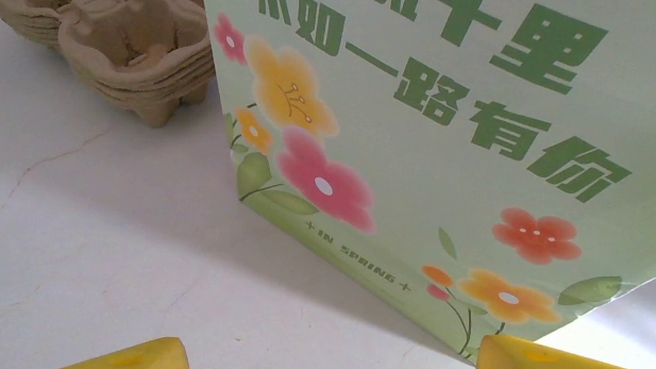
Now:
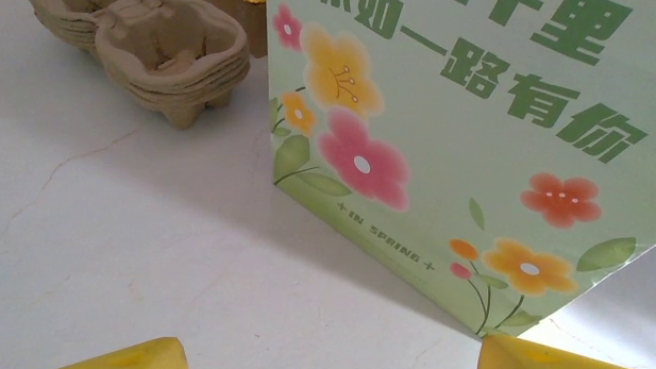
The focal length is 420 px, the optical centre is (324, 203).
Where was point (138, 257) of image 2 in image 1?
[112, 263]
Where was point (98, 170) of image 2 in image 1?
[69, 173]
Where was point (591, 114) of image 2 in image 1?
moved
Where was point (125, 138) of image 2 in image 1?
[97, 139]
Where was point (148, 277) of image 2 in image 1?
[123, 283]
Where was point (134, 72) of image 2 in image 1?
[100, 70]
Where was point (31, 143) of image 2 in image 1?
out of view
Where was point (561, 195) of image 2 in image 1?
moved
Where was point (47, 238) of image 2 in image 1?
[16, 247]
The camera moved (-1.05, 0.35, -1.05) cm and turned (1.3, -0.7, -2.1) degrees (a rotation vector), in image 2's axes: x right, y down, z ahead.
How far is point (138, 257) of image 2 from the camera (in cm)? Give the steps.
In image 1: (112, 263)
Lens distortion: small
Without the rotation = (112, 263) rotated by (-1.3, 0.7, 2.1) degrees = (115, 265)
Shift in x = 115 − 138 = -23 px
Pixels from centre = 115 − 324 = -209 px
Depth = (focal length × move right − pixels from centre × move ahead) ÷ shift = (420 × (-1.05) − (-209) × (-1.05)) ÷ (-23) = (-441 − 219.45) ÷ (-23) = -660.45 ÷ (-23) = 28.7 cm
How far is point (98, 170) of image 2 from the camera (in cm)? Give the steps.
In image 1: (69, 173)
Lens distortion: small
Without the rotation = (69, 173) rotated by (-1.3, 0.7, 2.1) degrees = (77, 174)
Shift in x = 77 − 98 = -21 px
Pixels from centre = 77 − 324 = -247 px
Depth = (focal length × move right − pixels from centre × move ahead) ÷ shift = (420 × (-1.05) − (-247) × (-1.05)) ÷ (-21) = (-441 − 259.35) ÷ (-21) = -700.35 ÷ (-21) = 33.4 cm
